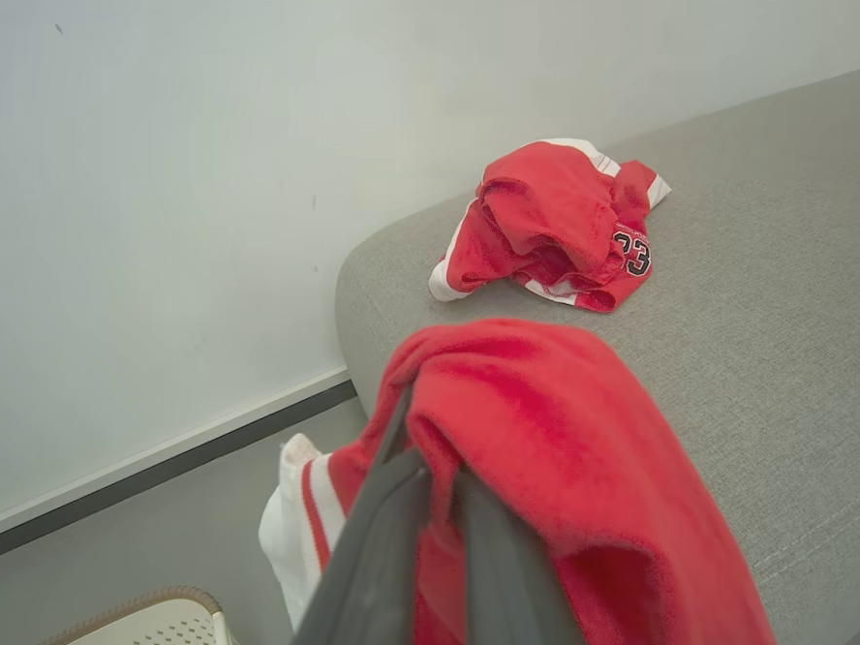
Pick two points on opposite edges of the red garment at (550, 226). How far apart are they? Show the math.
Real size ≈ 11.5 cm
Opposite edges: (545, 297), (557, 139)
Size in the image = √((557 - 545)² + (297 - 139)²) = 158 px
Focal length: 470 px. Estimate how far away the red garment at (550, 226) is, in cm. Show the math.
Distance = focal length × real size / size in the image = 470 × 11.5 / 158 = 34.2 cm
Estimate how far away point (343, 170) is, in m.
0.653
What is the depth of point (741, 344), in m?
0.299
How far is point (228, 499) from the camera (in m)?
0.729
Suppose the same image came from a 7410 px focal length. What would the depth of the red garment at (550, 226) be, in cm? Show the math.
Distance = focal length × real size / size in the image = 7410 × 11.5 / 158 = 539.3 cm
